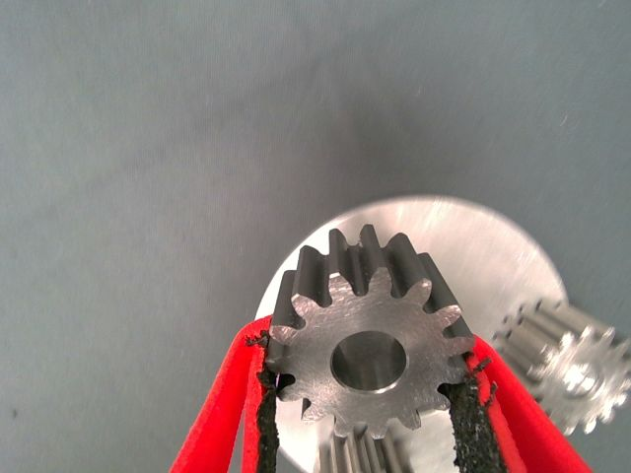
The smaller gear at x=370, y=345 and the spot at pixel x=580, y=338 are 4 in apart.
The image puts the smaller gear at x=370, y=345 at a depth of 3 in.
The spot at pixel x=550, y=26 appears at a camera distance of 6 in.
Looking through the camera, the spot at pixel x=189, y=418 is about 7 in away.
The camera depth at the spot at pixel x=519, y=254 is 6 in.
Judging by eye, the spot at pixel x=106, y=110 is 6 in from the camera.
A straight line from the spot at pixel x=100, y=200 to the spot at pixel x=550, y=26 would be 7 in long.
